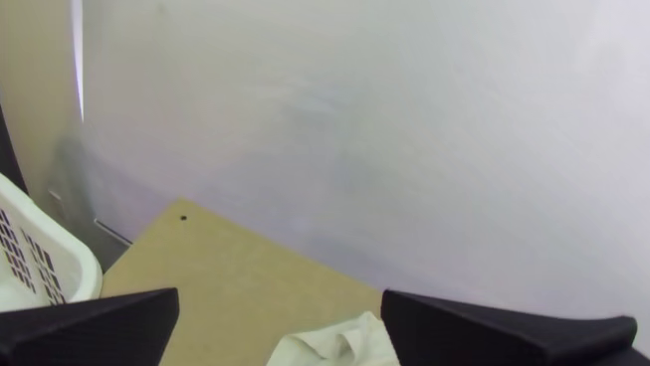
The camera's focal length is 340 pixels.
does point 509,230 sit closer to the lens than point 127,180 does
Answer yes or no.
yes
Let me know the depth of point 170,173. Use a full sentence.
In this image, the depth of point 170,173 is roughly 21.9 inches.
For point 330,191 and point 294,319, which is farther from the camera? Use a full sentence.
Seen from the camera, of point 330,191 and point 294,319 the further one is point 330,191.
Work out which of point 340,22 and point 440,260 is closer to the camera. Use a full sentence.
Looking at point 340,22 and point 440,260, the camera sits closer to point 340,22.
